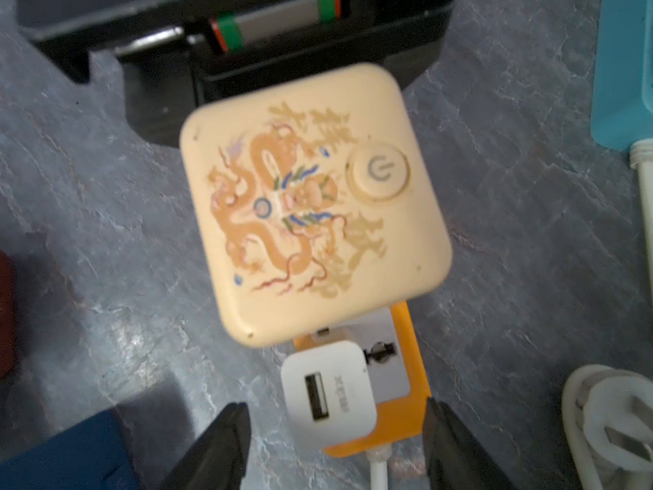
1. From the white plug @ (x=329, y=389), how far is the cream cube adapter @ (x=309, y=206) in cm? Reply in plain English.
Measured in 3D, the distance from the white plug @ (x=329, y=389) to the cream cube adapter @ (x=309, y=206) is 5.1 cm.
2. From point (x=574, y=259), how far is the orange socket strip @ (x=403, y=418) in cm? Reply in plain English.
Measured in 3D, the distance from point (x=574, y=259) to the orange socket strip @ (x=403, y=418) is 12.7 cm.
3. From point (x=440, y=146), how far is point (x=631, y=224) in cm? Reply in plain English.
Measured in 3D, the distance from point (x=440, y=146) to point (x=631, y=224) is 11.4 cm.
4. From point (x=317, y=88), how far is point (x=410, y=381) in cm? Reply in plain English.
Measured in 3D, the distance from point (x=317, y=88) to point (x=410, y=381) is 9.8 cm.
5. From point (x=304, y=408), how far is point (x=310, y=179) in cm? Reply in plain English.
Measured in 3D, the distance from point (x=304, y=408) to point (x=310, y=179) is 6.0 cm.
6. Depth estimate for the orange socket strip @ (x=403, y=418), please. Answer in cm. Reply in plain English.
Relative to the camera, the orange socket strip @ (x=403, y=418) sits at a depth of 11.7 cm.
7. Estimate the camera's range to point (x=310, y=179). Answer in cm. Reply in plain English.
The z-distance from the camera to point (x=310, y=179) is 6.8 cm.
